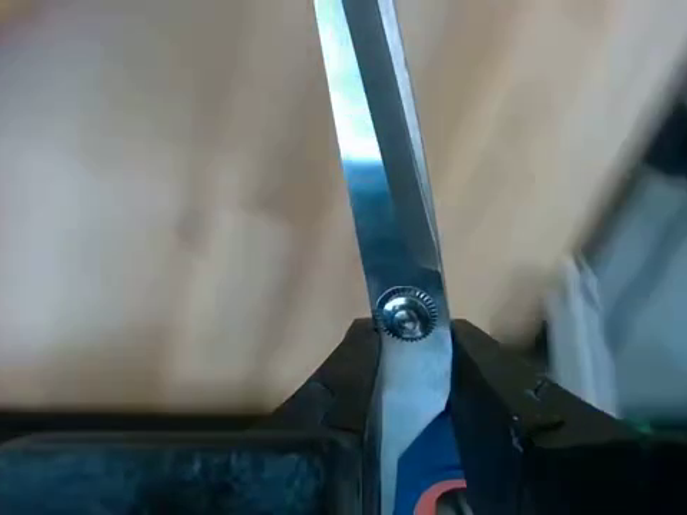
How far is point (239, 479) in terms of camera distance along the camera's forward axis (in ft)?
0.119

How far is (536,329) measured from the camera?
0.257 meters

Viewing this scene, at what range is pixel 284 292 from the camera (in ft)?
0.647

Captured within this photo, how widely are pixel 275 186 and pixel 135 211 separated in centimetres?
4.8

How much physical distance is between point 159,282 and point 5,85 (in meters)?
0.076

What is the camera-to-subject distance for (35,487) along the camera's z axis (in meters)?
0.038

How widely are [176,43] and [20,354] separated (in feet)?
0.405

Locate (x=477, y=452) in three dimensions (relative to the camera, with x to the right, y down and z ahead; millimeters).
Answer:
(23, 33, 76)

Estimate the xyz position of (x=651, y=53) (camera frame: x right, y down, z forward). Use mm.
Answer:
(139, -92, 198)

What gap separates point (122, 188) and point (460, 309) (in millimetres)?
161

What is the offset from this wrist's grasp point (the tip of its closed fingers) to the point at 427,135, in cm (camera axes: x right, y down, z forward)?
(1.5, -6.9, 7.5)

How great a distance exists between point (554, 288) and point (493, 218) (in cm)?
6.8

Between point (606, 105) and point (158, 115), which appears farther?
point (606, 105)

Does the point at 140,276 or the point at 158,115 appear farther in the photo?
the point at 140,276

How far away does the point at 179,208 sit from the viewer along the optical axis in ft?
0.549

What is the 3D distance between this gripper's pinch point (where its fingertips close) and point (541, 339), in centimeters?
17.5

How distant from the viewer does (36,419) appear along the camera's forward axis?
183mm

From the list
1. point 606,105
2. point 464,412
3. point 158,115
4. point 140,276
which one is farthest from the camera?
point 606,105

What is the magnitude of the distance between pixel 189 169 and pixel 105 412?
11.0cm

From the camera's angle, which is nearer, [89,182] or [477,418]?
[477,418]

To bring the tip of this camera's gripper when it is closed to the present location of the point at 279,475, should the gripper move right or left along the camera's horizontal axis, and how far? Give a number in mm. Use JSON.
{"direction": "left", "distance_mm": 23}

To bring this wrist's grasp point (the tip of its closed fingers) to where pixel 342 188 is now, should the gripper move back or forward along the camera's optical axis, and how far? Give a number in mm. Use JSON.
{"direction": "forward", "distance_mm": 75}

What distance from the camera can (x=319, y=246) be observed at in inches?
7.57

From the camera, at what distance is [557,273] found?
24.6 centimetres

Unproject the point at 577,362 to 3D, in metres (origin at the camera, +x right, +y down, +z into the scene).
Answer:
(0.120, 0.054, 0.229)

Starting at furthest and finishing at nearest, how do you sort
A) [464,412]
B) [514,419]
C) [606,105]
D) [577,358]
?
[577,358] → [606,105] → [464,412] → [514,419]

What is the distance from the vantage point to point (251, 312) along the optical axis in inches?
7.75
